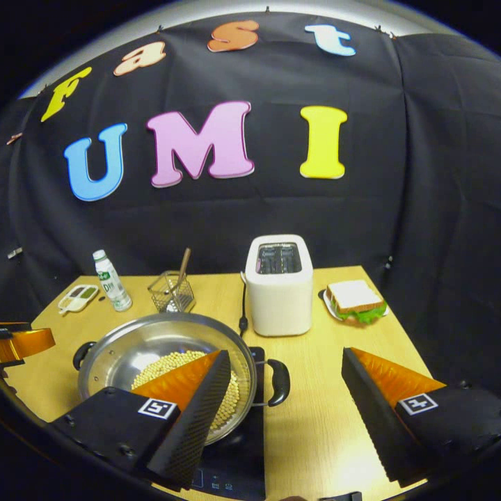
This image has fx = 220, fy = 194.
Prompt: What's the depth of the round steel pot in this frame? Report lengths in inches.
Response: About 10.0 in from the camera.

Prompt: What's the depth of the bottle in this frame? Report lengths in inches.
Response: About 19.7 in from the camera.

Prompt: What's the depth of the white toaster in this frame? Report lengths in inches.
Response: About 17.3 in from the camera.

